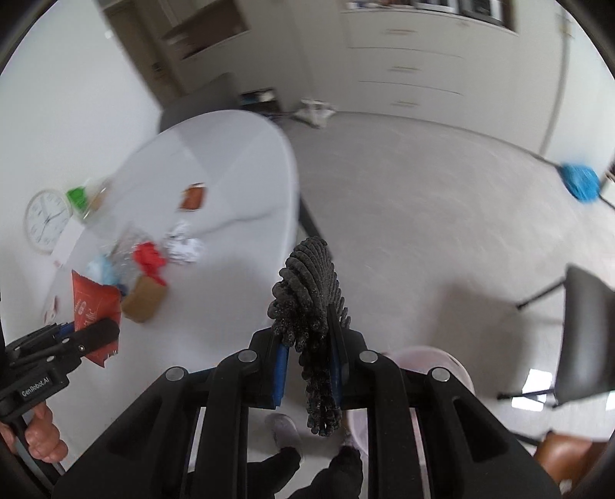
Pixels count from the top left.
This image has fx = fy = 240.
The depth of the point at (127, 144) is 75.7 cm.
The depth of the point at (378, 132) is 153.0 cm.
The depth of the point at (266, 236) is 32.7 cm.
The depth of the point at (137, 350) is 29.0 cm.
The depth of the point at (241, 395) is 6.1 cm.
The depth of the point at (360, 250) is 110.7 cm.
